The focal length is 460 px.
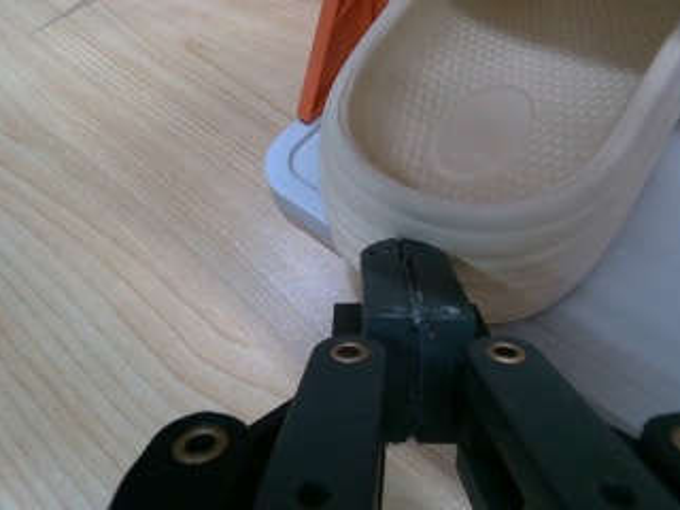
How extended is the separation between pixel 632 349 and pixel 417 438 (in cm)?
7.9

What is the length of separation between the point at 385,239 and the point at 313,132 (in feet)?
0.316

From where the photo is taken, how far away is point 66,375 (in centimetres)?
15.8

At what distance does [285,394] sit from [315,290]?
0.118 ft

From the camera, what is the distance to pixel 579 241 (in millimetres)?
104

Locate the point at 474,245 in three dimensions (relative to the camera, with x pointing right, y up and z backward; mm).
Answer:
(25, 2, -85)

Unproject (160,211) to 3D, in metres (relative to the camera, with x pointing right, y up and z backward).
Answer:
(-0.071, 0.017, -0.188)

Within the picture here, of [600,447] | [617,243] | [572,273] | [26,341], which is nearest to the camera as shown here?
[600,447]

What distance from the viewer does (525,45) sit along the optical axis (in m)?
0.143

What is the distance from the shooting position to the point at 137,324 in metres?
0.163

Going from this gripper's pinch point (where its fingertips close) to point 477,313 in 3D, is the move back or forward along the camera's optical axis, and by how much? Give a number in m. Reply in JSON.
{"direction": "back", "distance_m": 0.029}

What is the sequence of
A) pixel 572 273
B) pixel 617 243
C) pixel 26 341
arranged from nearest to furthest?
pixel 572 273, pixel 617 243, pixel 26 341

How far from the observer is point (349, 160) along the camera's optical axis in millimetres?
90

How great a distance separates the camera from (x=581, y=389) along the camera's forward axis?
0.388ft

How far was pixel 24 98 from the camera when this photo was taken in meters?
0.242

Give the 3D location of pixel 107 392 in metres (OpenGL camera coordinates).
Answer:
(-0.075, -0.044, -0.152)

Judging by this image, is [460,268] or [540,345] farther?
[540,345]

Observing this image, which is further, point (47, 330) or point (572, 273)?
point (47, 330)

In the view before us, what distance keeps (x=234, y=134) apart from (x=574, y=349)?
0.517ft

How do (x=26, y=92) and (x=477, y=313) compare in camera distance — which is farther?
(x=26, y=92)

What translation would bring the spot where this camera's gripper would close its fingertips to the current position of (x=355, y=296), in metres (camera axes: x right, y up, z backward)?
(-0.009, -0.007, -0.043)

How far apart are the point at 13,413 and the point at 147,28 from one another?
0.671 feet

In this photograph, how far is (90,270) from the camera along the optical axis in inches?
7.02

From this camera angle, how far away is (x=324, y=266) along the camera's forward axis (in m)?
0.163

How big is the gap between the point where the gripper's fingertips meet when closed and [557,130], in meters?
0.061

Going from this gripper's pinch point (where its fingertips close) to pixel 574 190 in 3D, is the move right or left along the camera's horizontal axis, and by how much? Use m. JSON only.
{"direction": "right", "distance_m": 0.034}
